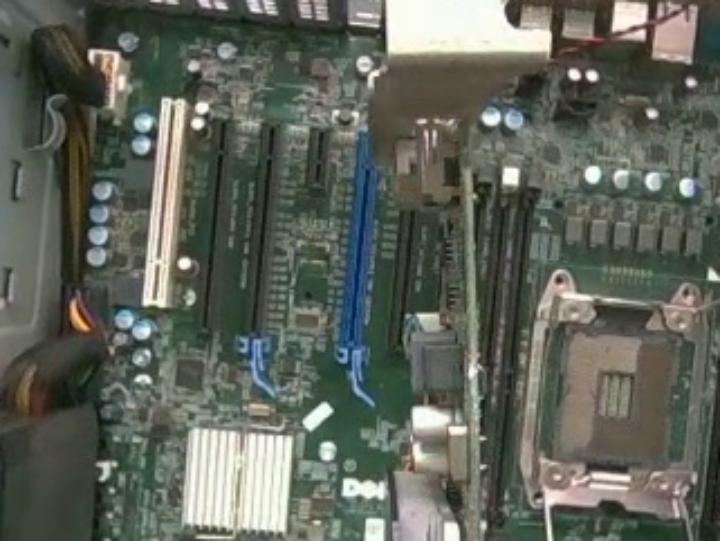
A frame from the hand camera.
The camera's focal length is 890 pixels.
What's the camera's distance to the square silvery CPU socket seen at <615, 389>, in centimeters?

About 37.4cm

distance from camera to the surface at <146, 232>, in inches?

About 14.8in

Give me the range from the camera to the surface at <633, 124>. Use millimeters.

About 379mm

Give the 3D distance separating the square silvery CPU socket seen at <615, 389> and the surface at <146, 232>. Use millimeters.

About 210mm

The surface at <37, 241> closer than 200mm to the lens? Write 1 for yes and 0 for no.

0

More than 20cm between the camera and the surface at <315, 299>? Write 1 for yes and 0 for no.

1

